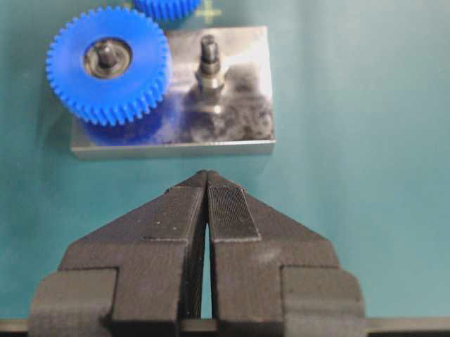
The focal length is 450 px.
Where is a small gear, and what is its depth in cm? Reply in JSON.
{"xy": [110, 57], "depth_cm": 28.1}
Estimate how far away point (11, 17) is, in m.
0.375
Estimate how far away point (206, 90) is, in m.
0.321
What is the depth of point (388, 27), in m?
0.360
